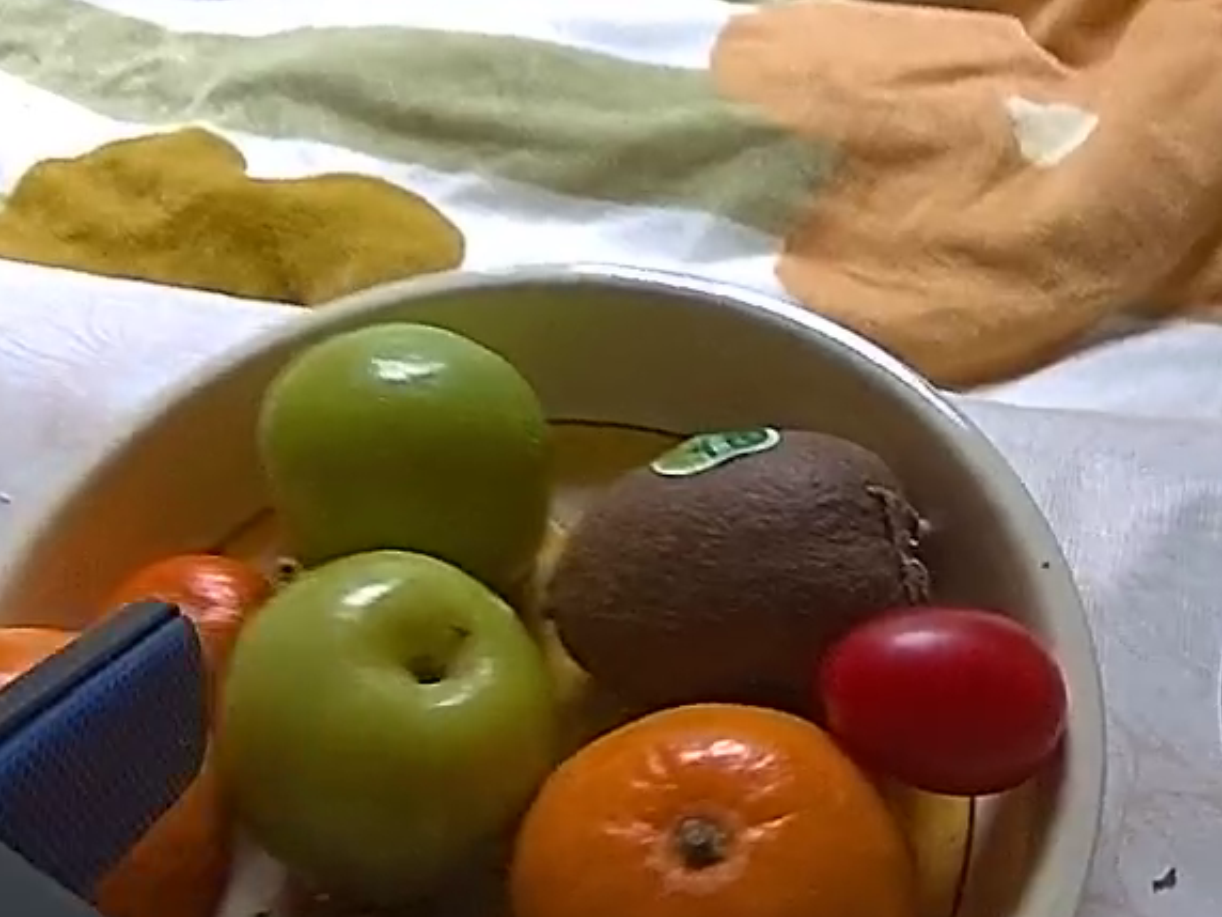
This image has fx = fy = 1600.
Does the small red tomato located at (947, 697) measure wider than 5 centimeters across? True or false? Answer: false
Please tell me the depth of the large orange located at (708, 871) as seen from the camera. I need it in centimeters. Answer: 20 centimeters
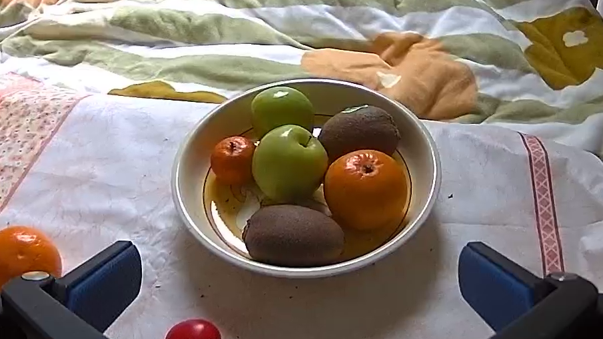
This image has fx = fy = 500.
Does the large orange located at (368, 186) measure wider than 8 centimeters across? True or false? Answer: false
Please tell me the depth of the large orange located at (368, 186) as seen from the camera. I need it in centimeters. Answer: 33 centimeters
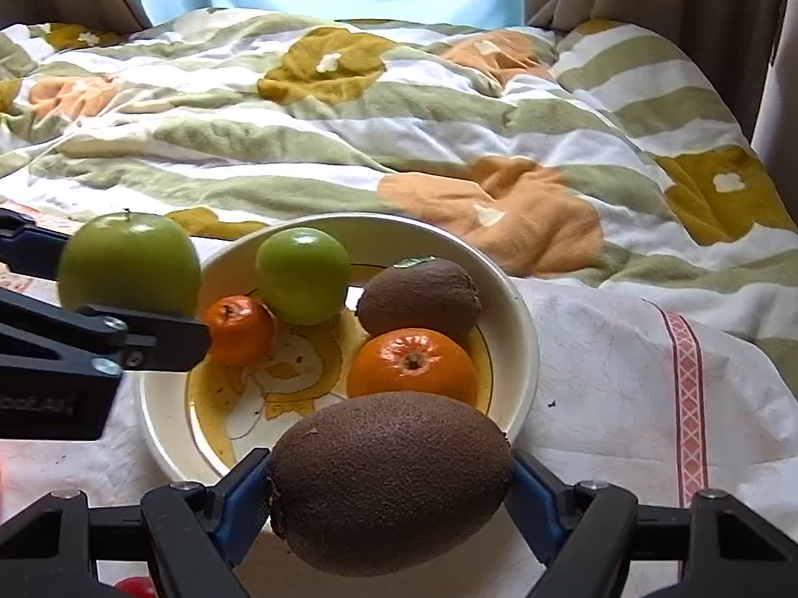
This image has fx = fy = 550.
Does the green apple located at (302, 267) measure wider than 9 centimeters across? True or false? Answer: false
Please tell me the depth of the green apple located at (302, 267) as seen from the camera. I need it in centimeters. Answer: 28 centimeters
